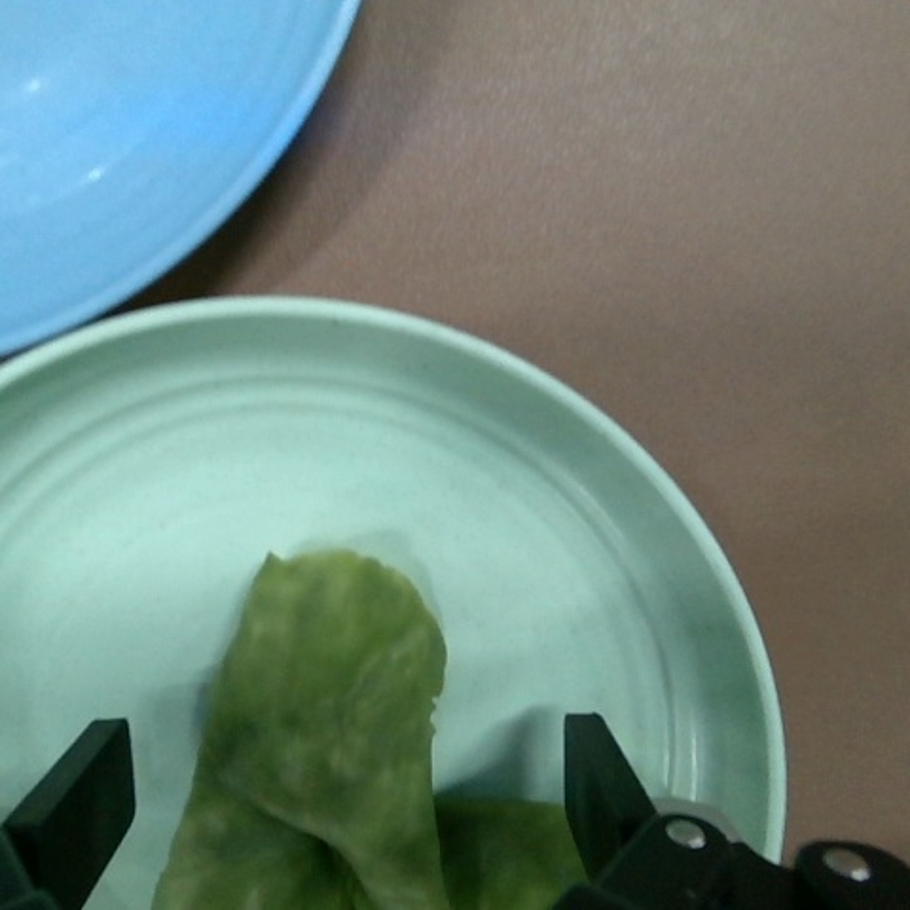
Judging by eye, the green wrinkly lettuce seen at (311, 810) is 14 centimeters from the camera.
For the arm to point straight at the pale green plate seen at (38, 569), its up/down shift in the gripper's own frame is 4 centimeters up.
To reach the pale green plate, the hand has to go left.
